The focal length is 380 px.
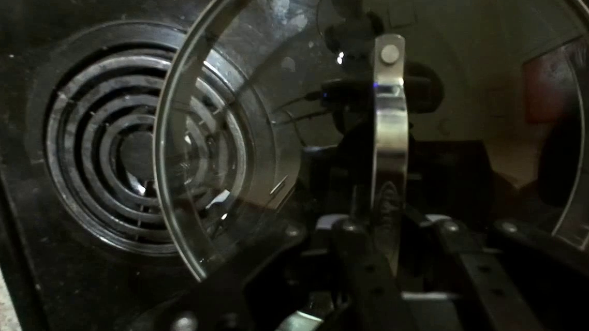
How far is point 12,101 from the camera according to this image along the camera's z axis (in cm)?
28.2

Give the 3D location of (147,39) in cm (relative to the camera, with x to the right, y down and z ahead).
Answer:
(-10.1, -8.7, 26.4)

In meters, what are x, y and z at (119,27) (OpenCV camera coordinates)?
(-0.120, -0.095, 0.264)

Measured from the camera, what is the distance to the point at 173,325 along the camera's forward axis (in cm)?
8.4

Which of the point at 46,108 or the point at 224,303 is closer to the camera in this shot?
the point at 224,303

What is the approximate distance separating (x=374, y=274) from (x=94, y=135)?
0.251 meters

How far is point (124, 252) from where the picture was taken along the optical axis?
0.308m

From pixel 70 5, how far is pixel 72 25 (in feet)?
0.042

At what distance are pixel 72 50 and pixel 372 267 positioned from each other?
0.267 metres

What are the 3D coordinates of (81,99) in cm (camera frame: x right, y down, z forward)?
(-15.0, -4.7, 27.1)

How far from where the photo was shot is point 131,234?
0.298 metres

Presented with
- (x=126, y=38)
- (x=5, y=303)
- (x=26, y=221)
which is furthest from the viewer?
(x=5, y=303)

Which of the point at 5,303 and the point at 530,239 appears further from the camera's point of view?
the point at 5,303

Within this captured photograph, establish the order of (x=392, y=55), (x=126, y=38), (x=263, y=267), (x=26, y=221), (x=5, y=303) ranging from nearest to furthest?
(x=263, y=267)
(x=392, y=55)
(x=126, y=38)
(x=26, y=221)
(x=5, y=303)

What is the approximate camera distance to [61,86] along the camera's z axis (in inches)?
10.78

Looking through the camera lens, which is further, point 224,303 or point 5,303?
point 5,303

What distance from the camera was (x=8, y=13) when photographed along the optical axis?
0.876ft

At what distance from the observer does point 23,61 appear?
0.275 m

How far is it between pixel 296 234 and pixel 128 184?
0.210 metres

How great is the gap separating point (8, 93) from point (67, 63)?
54 mm

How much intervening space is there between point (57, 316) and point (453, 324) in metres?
0.352

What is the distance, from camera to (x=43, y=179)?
11.66 inches

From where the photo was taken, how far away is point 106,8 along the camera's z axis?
0.263m
